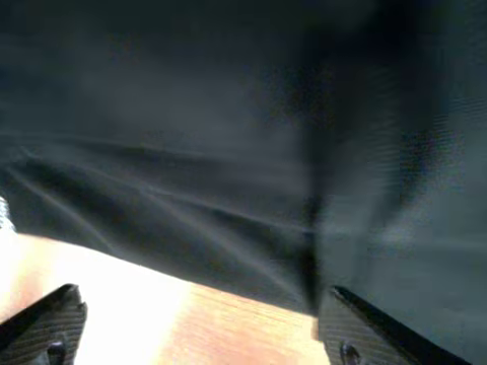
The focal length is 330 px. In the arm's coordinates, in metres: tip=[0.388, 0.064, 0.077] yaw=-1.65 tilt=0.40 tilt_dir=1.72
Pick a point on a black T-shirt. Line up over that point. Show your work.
Black T-shirt: at (271, 146)
Spot straight below the gripper: (262, 184)
Error right in the picture ≈ 0.001 m
Error up in the picture ≈ 0.019 m
Picture right, in the arm's axes = (cos(yaw), sin(yaw)) = (cos(-1.65), sin(-1.65)) = (-0.079, -0.997)
Picture up, in the arm's axes = (-sin(yaw), cos(yaw)) = (0.997, -0.079)
Move = error right × picture right + error up × picture up = 0.001 × (-0.079, -0.997) + 0.019 × (0.997, -0.079) = (0.019, -0.002) m
New position = tip + move = (0.388, 0.064) + (0.019, -0.002) = (0.407, 0.062) m
Length of the move = √(0.019² + (-0.002)²) = 0.019 m
Lined up before moving (within 0.02 m)? 0.019 < 0.02, so yes
